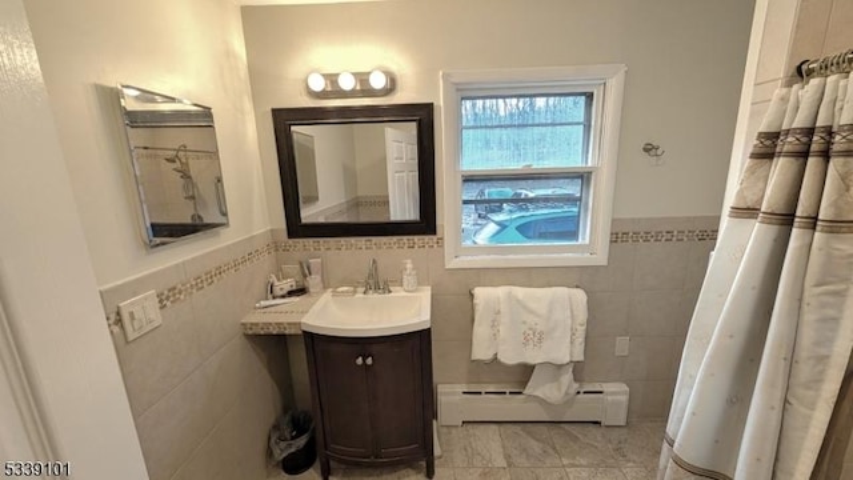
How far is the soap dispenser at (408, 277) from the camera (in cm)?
180.1
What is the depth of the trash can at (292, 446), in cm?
173.0
